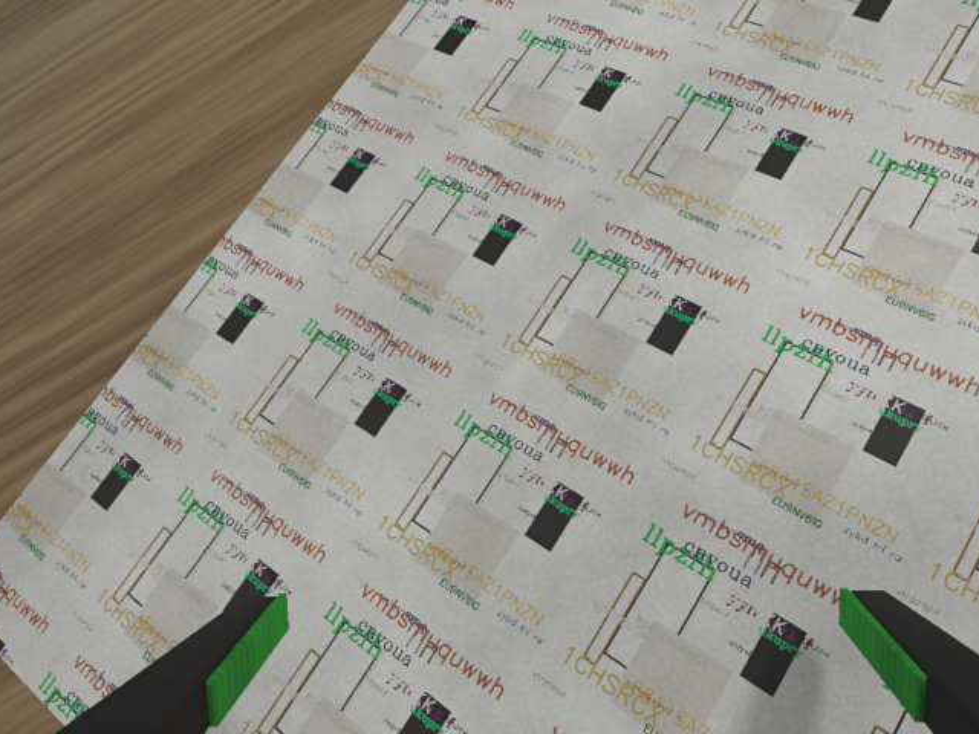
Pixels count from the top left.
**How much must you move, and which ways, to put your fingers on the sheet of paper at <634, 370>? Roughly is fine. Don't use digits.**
two centimetres right / four centimetres up / five centimetres forward

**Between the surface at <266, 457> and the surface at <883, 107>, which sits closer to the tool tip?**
the surface at <266, 457>

